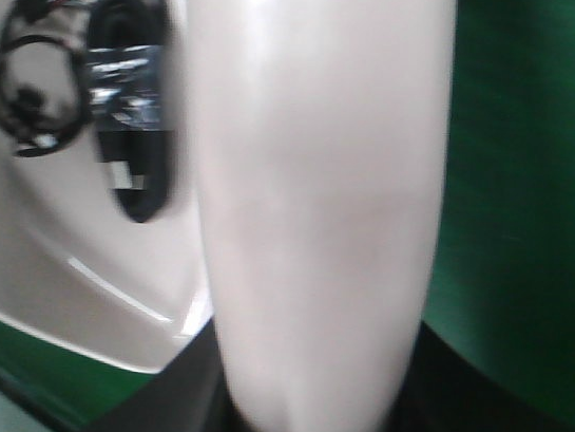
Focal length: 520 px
The 3D distance between point <391, 303> and point <309, 224> comes to 17 millimetres.
The distance from the camera to point <391, 303> comes out to 77 millimetres.
Point <309, 224> lies at roughly 74 millimetres from the camera.
Between point <54, 15> and point <254, 177>, the more distant from the lens is point <54, 15>.
Going straight from point <54, 15> to point <265, 45> covers 227 millimetres.
